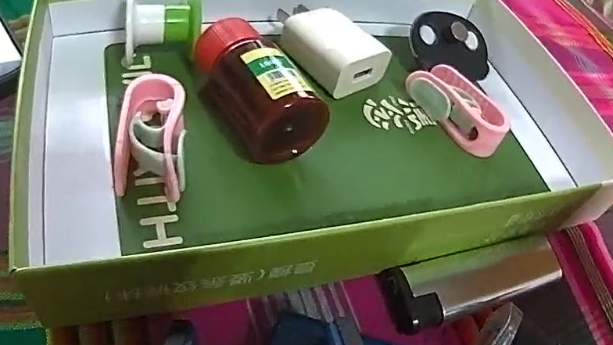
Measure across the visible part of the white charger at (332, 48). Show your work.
Real span ≈ 4.8 cm
Edges: (292, 14), (374, 84)
Apparent span = sqrt((374 - 292)^2 + (84 - 14)^2) = 108 px
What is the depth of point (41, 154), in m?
0.160
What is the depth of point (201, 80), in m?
0.197
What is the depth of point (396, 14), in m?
0.245
